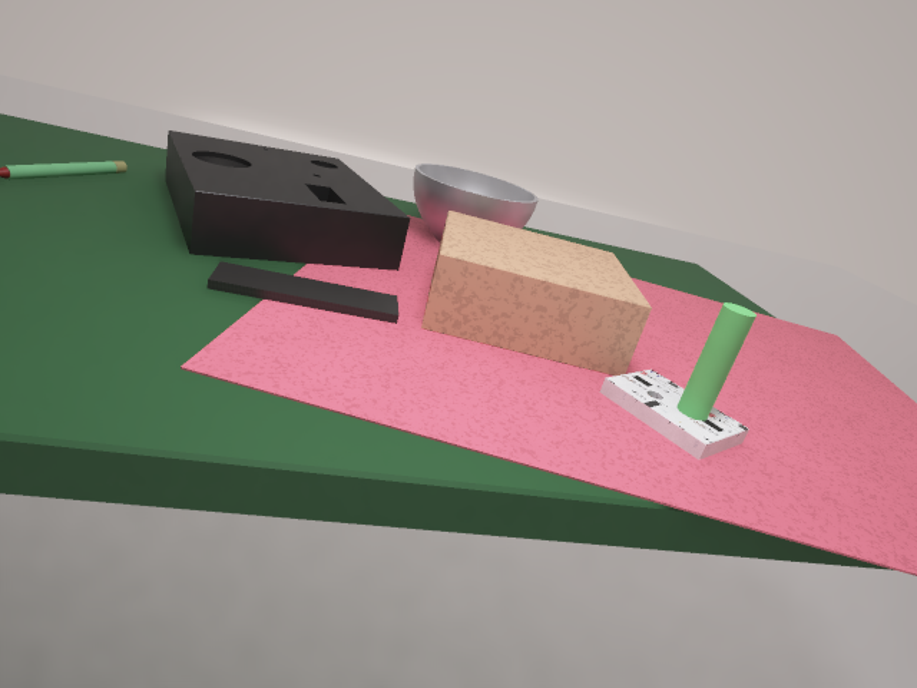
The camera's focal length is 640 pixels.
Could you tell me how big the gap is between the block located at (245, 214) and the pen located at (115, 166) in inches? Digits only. 1.2
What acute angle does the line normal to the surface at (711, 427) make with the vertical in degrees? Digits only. 1
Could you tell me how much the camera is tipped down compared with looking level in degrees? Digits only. 23
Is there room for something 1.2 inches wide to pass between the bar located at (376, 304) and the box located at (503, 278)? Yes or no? No.
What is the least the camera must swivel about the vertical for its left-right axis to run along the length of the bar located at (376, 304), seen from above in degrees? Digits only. 7
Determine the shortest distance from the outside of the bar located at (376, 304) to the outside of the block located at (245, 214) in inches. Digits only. 1.0
